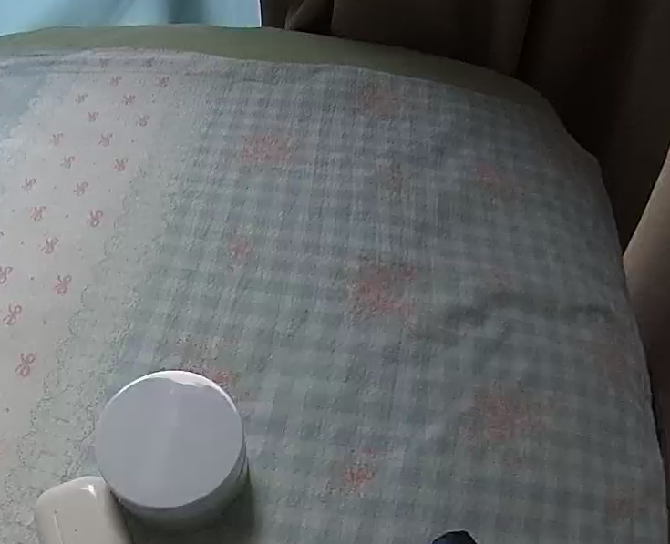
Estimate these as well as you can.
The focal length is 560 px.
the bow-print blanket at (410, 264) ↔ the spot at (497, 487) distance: 14.9 cm
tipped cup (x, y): no tipped cup visible
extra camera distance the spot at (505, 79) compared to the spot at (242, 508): 32.0 cm
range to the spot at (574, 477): 28.0 cm
